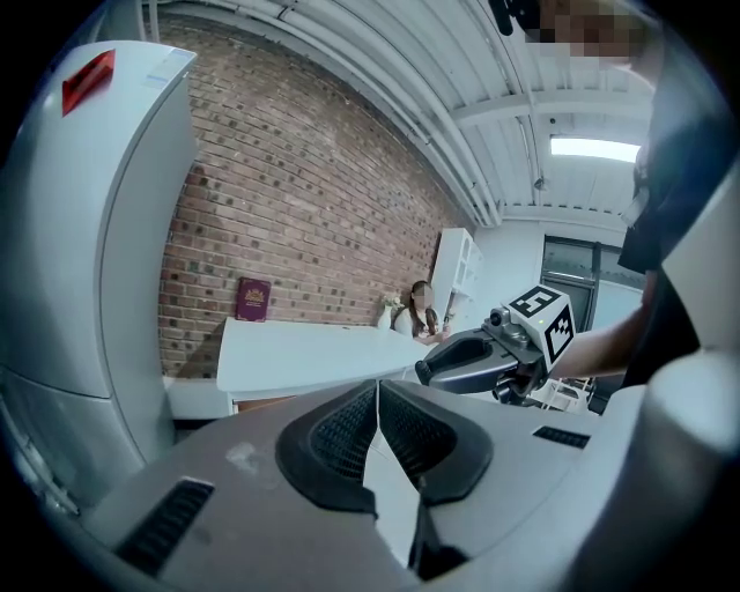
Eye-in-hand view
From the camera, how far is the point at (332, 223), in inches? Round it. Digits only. 42
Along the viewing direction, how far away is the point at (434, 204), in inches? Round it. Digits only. 69
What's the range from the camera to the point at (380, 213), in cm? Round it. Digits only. 131
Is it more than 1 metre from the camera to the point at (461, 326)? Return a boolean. true
